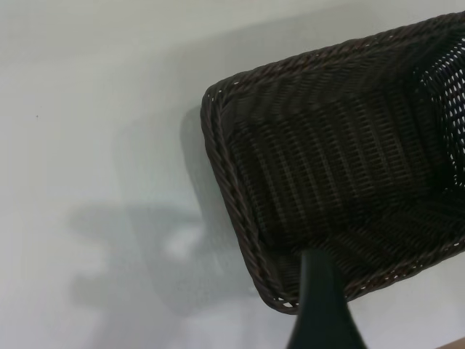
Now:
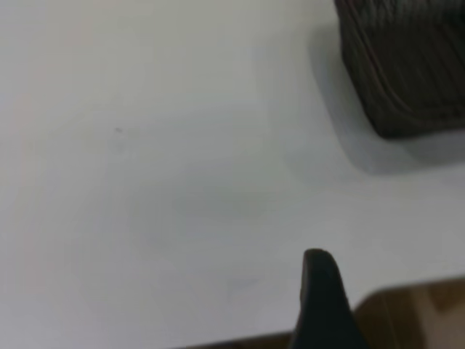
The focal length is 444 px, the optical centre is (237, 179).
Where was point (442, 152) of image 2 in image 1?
hidden
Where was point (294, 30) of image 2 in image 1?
[161, 114]
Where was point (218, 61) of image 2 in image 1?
[66, 167]
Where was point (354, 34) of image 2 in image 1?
[227, 199]
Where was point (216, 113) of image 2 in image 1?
[71, 243]
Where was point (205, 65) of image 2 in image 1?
[50, 175]
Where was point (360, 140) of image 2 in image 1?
[240, 258]
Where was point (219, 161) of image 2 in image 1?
[81, 308]
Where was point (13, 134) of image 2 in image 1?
out of view
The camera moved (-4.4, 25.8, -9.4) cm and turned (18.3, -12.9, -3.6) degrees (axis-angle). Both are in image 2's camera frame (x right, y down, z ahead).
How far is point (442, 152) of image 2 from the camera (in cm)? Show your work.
Same point in image 1: hidden, so can't triangulate
Estimated depth ≈ 47.3 cm
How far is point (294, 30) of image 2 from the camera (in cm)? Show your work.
Same point in image 1: (161, 114)
Lens distortion: small
Corrected for the turn = (161, 114) rotated by (-18.3, 12.9, 3.6) degrees = (262, 256)
Disparity in y = 256 − 30 = 226 px
Pixels from centre = 256 − 179 = 77 px
Depth = (focal length × move down − pixels from centre × move ahead) / disparity = (444 × 25.8 − 77 × (-9.4)) / 226 = (11455.2 − (-723.8)) / 226 = 12179 / 226 = 53.9 cm
